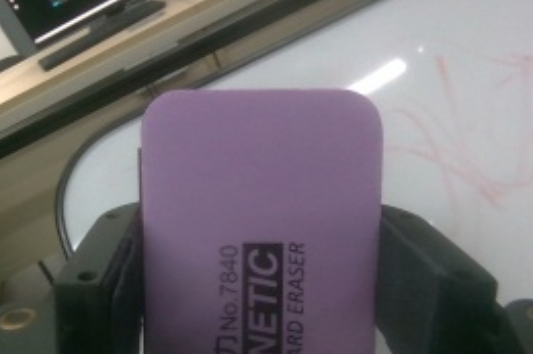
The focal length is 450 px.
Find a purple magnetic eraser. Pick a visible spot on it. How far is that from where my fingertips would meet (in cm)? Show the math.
Where the fingertips would meet: pixel (251, 238), depth ≈ 11.4 cm
Purple magnetic eraser: pixel (263, 158), depth ≈ 8.5 cm
Ahead = object depth - fingertip depth = 8.5 - 11.4 = -2.9 cm
Right of the fingertips ≈ 0.0 cm
Down from the fingertips ≈ -1.7 cm
Distance = √(ahead² + right² + down²) = √((-2.9)² + 0.0² + (-1.7)²) = 3.4 cm
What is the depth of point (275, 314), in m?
0.085
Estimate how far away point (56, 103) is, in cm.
126.6
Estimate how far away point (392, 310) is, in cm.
8.0
